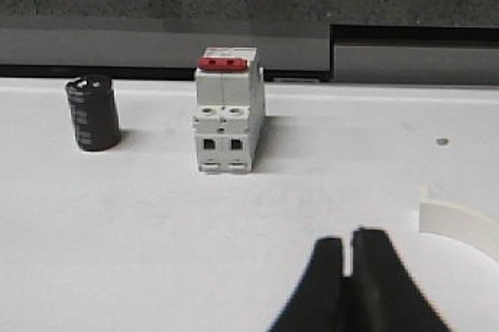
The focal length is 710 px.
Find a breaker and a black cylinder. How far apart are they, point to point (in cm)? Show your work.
Breaker: pixel (229, 117), depth: about 45.1 cm
Black cylinder: pixel (91, 97), depth: about 47.8 cm
Gap in the image plane: about 9.7 cm
Depth gap = 47.8 - 45.1 = 2.7 cm
Distance = sqrt(gap in the image plane^2 + depth gap^2) = sqrt(9.7^2 + 2.7^2) = 10.1 cm
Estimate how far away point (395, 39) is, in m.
0.58
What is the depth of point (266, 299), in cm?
36.9
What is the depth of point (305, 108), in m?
0.55
